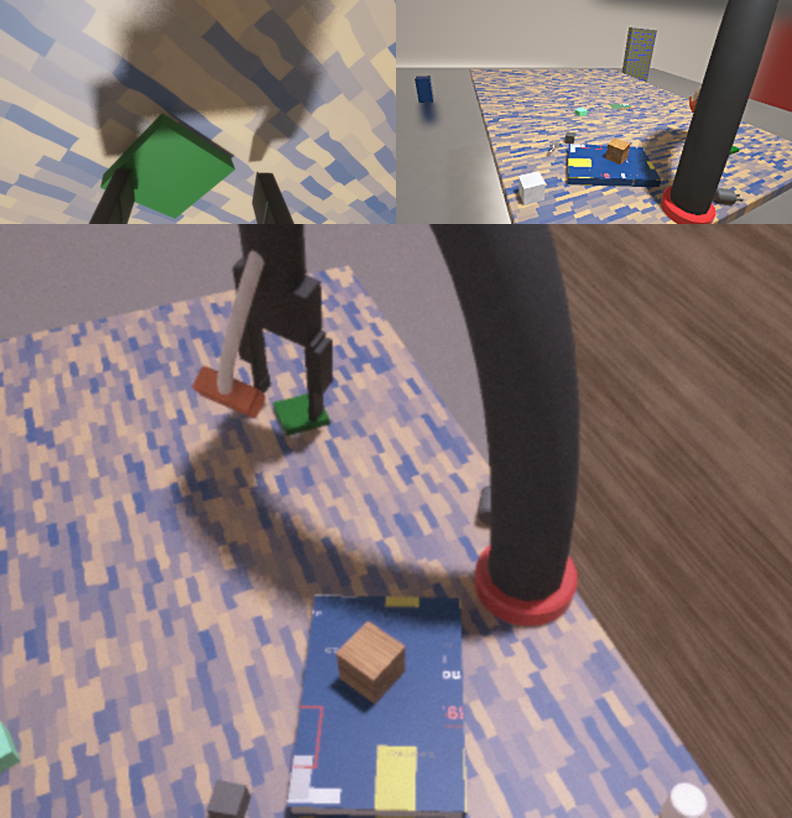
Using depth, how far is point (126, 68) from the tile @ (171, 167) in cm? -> 5.5
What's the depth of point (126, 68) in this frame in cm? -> 10.7
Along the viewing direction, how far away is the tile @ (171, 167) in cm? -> 12.9
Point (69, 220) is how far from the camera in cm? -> 15.4
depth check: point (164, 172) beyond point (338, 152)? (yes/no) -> no
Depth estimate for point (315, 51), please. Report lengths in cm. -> 11.6
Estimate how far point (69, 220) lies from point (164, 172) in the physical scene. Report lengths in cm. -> 7.5
